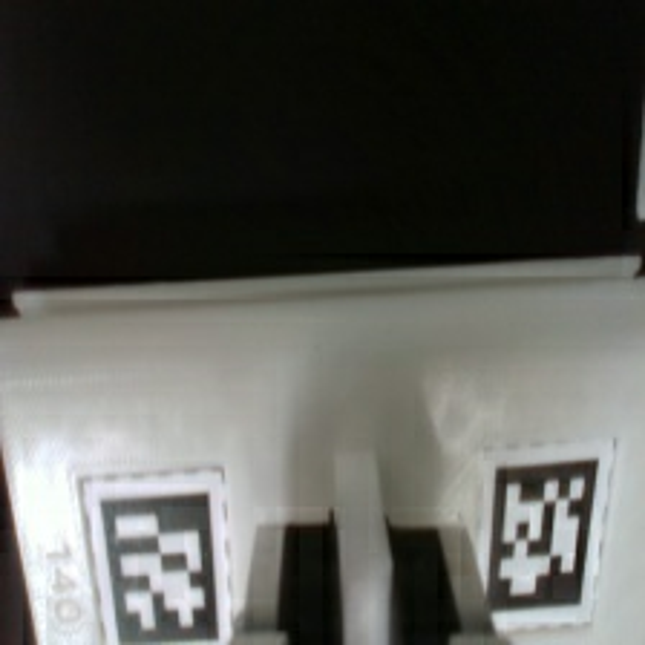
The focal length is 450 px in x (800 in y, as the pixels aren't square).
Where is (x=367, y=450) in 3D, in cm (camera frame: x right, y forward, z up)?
(0.7, 7.8, -1.3)

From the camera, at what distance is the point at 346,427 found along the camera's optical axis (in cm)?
7.7

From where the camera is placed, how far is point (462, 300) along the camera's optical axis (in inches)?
2.92

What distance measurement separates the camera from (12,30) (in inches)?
3.16

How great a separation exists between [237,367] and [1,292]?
4.2 centimetres

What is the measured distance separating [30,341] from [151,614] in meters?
0.03

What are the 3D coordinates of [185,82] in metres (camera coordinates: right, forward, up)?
(-0.026, 0.084, 0.024)

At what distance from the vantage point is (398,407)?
7.7cm

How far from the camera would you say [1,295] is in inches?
3.06

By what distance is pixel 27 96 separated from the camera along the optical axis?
0.272ft

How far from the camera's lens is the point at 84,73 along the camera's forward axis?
0.271 ft

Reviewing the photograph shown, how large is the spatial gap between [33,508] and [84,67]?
44 millimetres

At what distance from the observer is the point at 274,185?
89mm

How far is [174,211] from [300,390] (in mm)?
34

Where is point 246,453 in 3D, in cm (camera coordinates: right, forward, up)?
(-1.4, 7.8, -1.3)

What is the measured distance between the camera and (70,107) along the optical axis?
0.08 m

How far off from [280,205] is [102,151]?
0.111 ft
